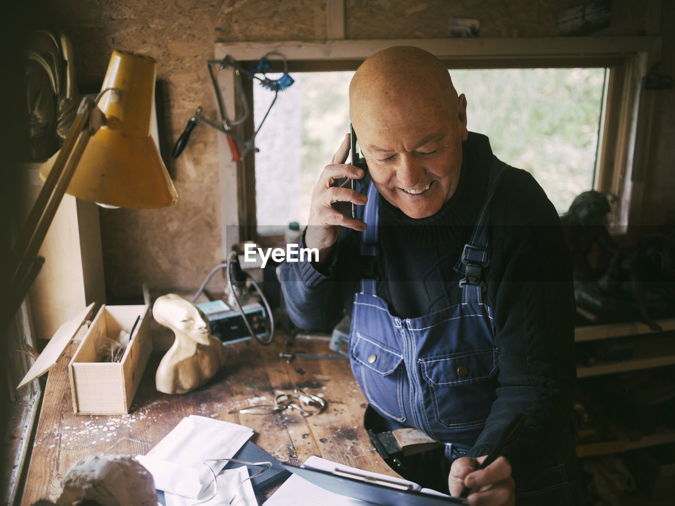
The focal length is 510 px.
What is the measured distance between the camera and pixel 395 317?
1.31 metres

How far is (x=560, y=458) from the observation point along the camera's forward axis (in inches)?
48.7

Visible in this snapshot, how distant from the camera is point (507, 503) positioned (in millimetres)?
952

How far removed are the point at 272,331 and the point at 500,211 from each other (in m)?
0.94

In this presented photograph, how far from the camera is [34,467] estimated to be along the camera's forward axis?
1.13 meters

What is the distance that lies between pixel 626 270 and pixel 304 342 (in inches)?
52.2

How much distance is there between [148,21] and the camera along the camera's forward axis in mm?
1822

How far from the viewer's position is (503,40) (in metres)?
2.03

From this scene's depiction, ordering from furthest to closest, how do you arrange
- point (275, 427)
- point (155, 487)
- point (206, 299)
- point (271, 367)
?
point (206, 299) → point (271, 367) → point (275, 427) → point (155, 487)

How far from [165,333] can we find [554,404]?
1301mm

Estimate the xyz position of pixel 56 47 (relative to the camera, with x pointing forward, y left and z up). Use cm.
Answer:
(149, 82, 60)

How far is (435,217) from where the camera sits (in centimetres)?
128

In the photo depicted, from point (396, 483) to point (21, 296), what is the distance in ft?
2.78

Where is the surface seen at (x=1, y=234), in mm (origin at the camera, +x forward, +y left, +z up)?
(258, 170, 9)

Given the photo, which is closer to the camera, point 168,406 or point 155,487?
point 155,487

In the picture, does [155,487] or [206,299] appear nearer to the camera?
[155,487]

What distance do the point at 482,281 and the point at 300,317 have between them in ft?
1.71

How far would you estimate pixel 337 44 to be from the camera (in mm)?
1944

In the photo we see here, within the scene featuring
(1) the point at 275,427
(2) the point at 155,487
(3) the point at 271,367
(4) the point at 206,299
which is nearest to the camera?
(2) the point at 155,487

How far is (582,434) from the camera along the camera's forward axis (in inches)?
80.0

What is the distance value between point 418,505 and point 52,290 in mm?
1412

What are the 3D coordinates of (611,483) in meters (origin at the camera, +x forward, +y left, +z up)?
(2.16, -1.17, -0.98)

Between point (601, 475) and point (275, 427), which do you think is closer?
point (275, 427)
